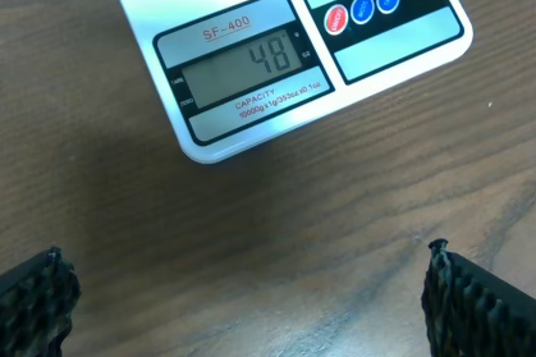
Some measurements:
To line up with the scale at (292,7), the gripper must shift right.
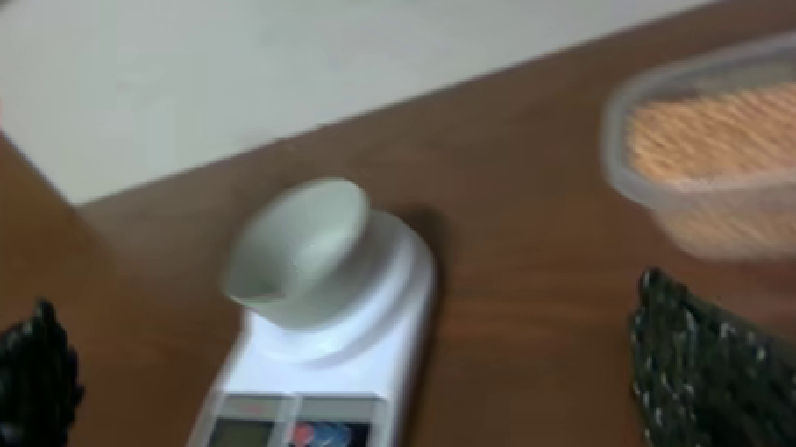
To line up with the scale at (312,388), the gripper must shift left.
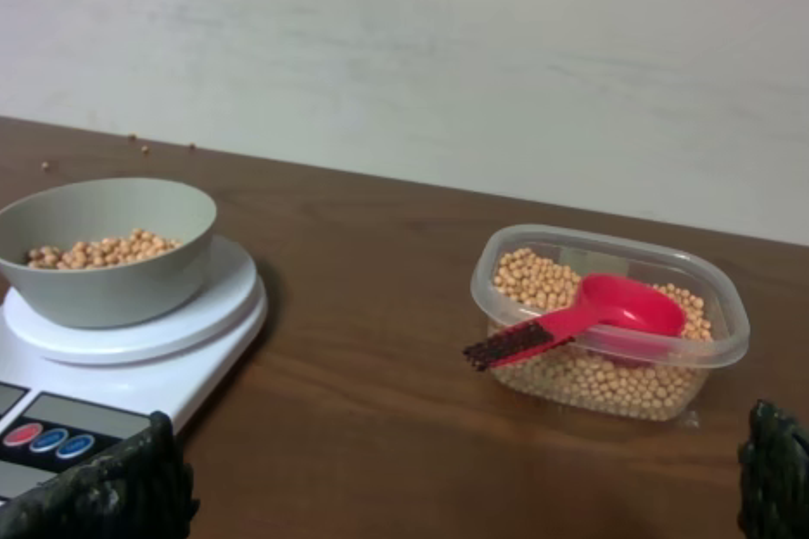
To line up with the red scoop, the gripper must shift right.
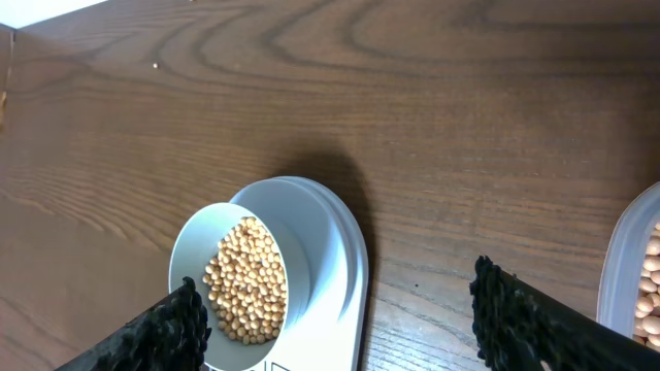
To line up with the scale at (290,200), the gripper must shift left.
